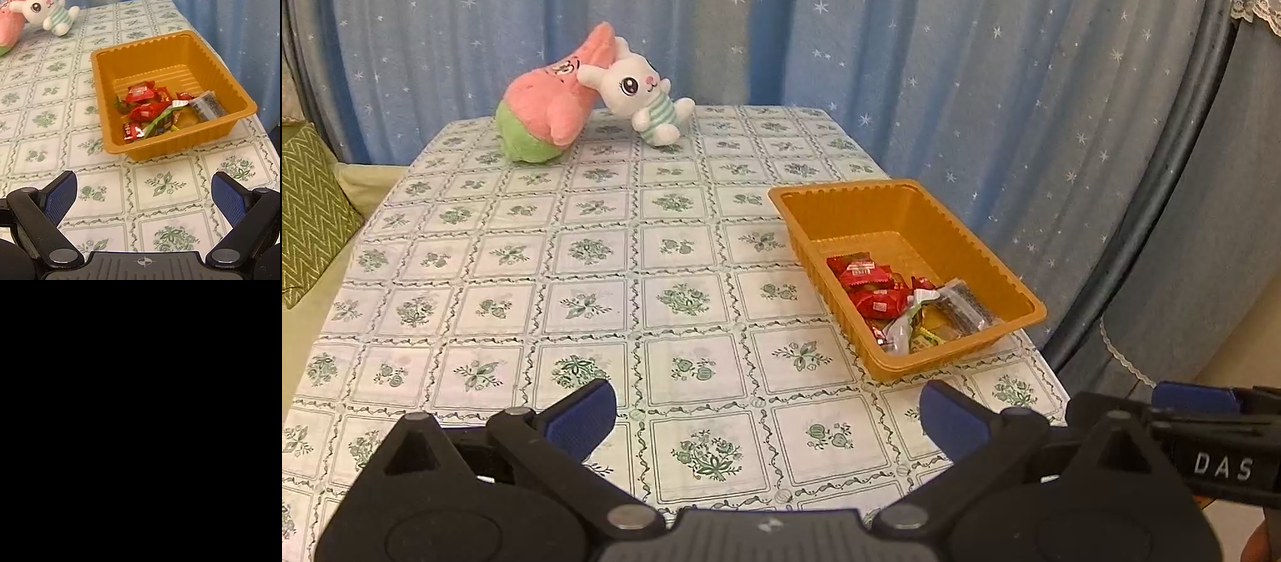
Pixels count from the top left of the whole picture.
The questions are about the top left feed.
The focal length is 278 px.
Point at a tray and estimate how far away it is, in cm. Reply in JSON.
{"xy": [247, 109], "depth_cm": 36.6}
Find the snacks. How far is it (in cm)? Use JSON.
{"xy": [156, 111], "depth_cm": 44.4}
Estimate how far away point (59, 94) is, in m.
0.557
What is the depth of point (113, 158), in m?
0.418
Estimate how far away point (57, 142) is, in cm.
45.9
